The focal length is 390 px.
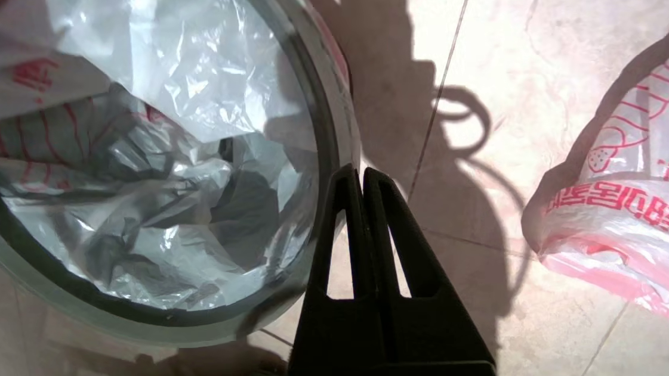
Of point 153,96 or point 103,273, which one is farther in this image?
point 103,273

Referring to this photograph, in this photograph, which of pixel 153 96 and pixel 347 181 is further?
pixel 153 96

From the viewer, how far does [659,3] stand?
0.36 meters

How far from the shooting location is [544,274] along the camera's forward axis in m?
0.48

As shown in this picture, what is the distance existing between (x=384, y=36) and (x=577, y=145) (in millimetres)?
244

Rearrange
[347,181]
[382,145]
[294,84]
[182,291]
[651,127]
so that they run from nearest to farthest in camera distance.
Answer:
[347,181] < [294,84] < [182,291] < [651,127] < [382,145]

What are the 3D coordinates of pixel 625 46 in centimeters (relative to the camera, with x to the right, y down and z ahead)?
(28.8, -14.0, 37.9)

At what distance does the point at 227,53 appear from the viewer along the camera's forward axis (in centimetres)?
16.9

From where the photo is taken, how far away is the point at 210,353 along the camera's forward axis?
63.5cm

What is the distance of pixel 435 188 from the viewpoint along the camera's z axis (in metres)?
0.47

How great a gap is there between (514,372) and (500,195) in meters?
0.28

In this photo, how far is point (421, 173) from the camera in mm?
462

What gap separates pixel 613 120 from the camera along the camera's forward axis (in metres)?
0.37

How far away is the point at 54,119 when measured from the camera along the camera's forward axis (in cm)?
23.4

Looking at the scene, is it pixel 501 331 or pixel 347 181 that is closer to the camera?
pixel 347 181

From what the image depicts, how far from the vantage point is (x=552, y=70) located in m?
0.40

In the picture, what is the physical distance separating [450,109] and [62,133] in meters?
0.36

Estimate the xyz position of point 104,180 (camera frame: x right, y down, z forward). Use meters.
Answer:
(-0.146, -0.005, 0.243)

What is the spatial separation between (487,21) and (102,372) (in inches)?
33.21

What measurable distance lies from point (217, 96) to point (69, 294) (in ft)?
0.52

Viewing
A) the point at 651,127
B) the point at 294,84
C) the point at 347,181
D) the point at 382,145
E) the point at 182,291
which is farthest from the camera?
the point at 382,145

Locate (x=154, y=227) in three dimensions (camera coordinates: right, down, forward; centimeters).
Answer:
(-11.0, 2.4, 23.4)

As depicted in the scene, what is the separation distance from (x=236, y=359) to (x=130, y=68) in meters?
0.57
